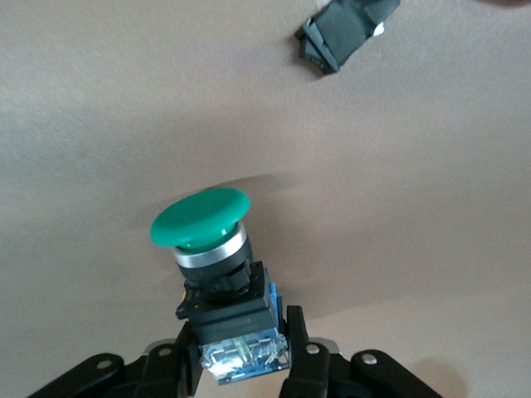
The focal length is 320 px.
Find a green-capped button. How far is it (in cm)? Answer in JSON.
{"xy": [196, 221], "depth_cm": 12.0}
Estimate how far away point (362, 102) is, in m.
0.138
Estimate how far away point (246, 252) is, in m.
0.127
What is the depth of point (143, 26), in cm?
12.2
